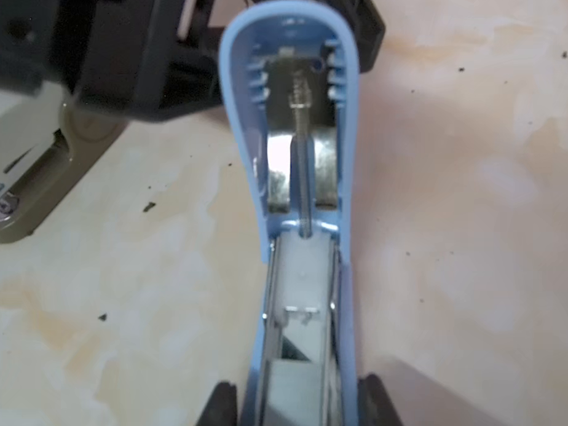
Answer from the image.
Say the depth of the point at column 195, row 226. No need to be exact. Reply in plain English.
5 inches or so.
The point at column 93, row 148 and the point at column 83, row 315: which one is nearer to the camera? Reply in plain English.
Looks like the point at column 83, row 315.
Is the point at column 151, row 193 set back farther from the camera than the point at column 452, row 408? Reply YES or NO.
YES.
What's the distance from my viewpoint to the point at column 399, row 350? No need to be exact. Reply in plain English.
About 4 inches.
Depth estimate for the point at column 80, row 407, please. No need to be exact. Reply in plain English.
Somewhere near 5 inches.
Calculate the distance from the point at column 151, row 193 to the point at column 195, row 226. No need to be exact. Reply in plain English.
About 1 inch.
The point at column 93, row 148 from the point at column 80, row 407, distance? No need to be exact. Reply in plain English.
It's about 3 inches.
